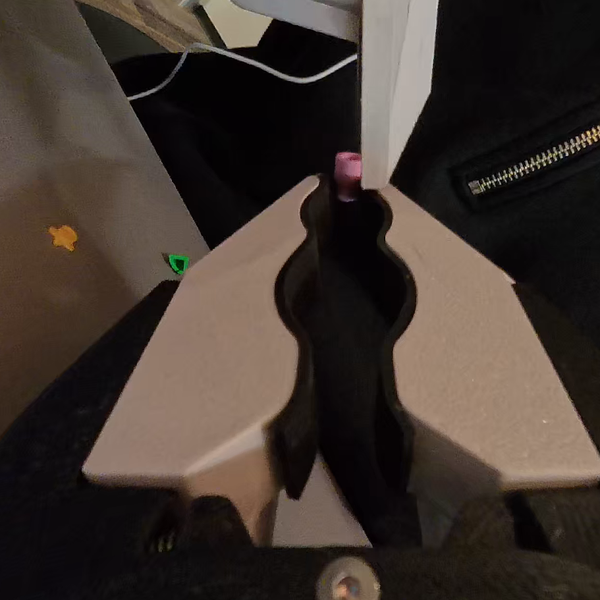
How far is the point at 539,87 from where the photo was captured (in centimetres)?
21.3

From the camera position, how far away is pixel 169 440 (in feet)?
0.240

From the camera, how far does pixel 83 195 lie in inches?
8.37

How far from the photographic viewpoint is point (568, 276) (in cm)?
22.1

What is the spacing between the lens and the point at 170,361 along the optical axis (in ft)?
0.274

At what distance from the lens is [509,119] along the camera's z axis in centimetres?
21.7

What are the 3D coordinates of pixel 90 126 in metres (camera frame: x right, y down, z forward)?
(-0.092, -0.080, 0.239)

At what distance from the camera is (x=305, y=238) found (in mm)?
105

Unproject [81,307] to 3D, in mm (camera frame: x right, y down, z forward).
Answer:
(-70, 0, 184)

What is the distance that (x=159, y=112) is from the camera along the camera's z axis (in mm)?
289

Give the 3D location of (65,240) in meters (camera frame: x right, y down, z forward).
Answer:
(-0.079, -0.023, 0.190)

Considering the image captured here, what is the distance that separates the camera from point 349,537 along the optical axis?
9.17 inches
